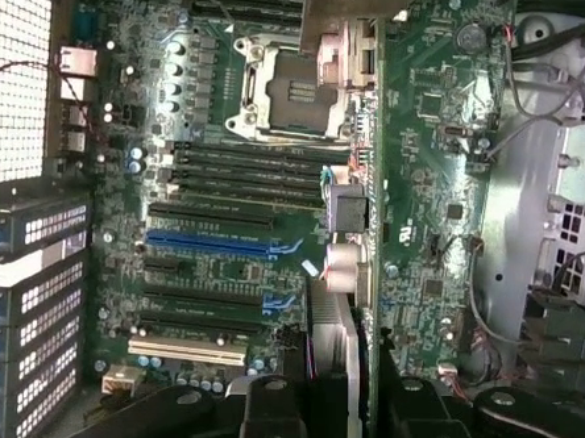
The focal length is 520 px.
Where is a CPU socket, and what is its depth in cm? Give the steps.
Position in the image: (285, 105)
Endpoints: (286, 142), (294, 39)
Size in the image = √((294 − 286)² + (142 − 39)²) = 103 px
True size ≈ 7.3 cm
Depth = focal length × true size / size in the image = 520 × 7.3 / 103 = 36.9 cm
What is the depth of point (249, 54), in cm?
36.2
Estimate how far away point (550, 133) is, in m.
0.39
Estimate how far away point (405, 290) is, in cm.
38.7
